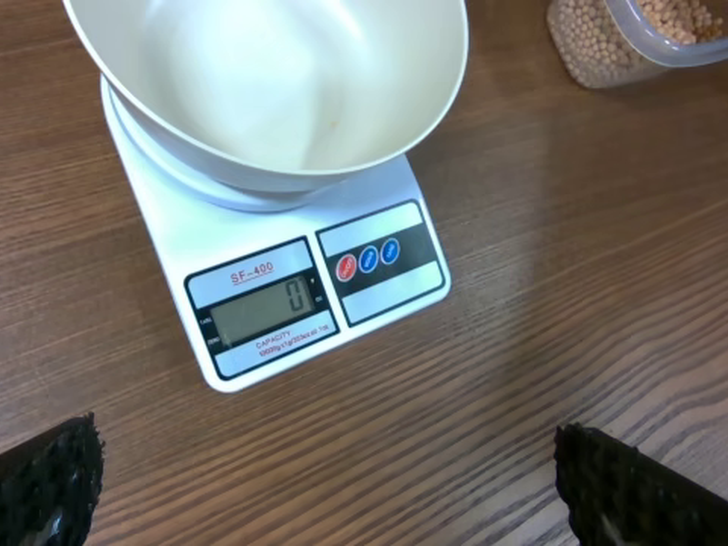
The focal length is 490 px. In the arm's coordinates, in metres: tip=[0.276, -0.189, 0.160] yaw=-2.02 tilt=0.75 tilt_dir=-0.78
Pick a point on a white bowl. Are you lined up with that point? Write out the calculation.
White bowl: pixel (287, 91)
Where the gripper would land if lowered straight down: (241, 414)
Gap right in the picture ≈ 0.009 m
Gap up in the picture ≈ 0.166 m
Picture right, in the arm's axes = (cos(yaw), sin(yaw)) = (cos(-2.02), sin(-2.02)) = (-0.434, -0.901)
Picture up, in the arm's axes = (-sin(yaw), cos(yaw)) = (0.901, -0.434)
Move = gap right × picture right + gap up × picture up = 0.009 × (-0.434, -0.901) + 0.166 × (0.901, -0.434) = (0.146, -0.080) m
Goal = tip + move = (0.276, -0.189) + (0.146, -0.080) = (0.422, -0.269) m
Distance to move = √(0.146² + (-0.080)²) = 0.166 m
Lined up (within 0.02 m)? 0.166 ≥ 0.02, so no
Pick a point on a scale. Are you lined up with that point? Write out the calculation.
Scale: pixel (298, 267)
Where the gripper would land if lowered straight down: (241, 414)
Gap right in the picture ≈ 0.022 m
Gap up in the picture ≈ 0.076 m
Picture right, in the arm's axes = (cos(yaw), sin(yaw)) = (cos(-2.02), sin(-2.02)) = (-0.434, -0.901)
Picture up, in the arm's axes = (-sin(yaw), cos(yaw)) = (0.901, -0.434)
Move = gap right × picture right + gap up × picture up = 0.022 × (-0.434, -0.901) + 0.076 × (0.901, -0.434) = (0.059, -0.053) m
Goal = tip + move = (0.276, -0.189) + (0.059, -0.053) = (0.335, -0.242) m
Distance to move = √(0.059² + (-0.053)²) = 0.079 m
Lined up (within 0.02 m)? 0.079 ≥ 0.02, so no
